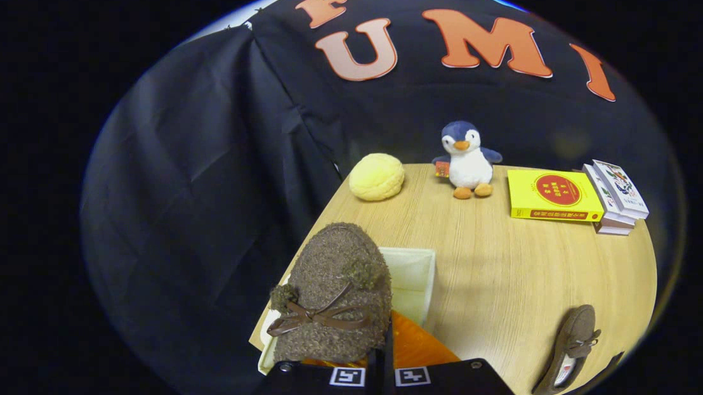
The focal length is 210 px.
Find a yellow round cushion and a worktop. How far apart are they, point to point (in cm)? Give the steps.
Yellow round cushion: at (376, 176), depth ≈ 53.6 cm
Worktop: at (506, 283), depth ≈ 33.4 cm
Gap across the image ≈ 37.6 cm
Depth gap = 53.6 - 33.4 = 20.2 cm
Distance = sqrt(gap across the image^2 + depth gap^2) = sqrt(37.6^2 + 20.2^2) = 42.7 cm
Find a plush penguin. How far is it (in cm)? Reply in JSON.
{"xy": [466, 160], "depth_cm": 46.4}
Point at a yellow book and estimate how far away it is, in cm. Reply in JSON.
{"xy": [554, 196], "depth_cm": 36.7}
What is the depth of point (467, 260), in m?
0.396
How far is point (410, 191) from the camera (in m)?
0.592
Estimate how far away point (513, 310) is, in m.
0.294
